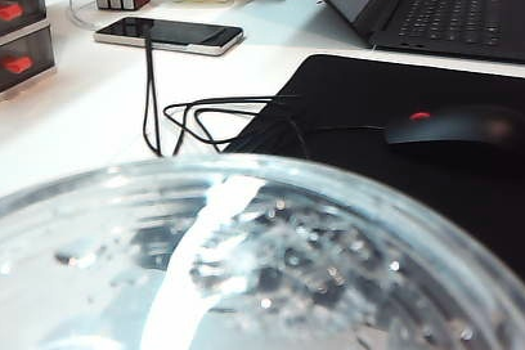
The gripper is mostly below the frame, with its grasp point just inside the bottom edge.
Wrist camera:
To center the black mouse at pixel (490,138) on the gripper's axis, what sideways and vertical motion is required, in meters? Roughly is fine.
right 0.18 meters, down 0.12 meters
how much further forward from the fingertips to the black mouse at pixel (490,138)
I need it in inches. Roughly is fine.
11 inches
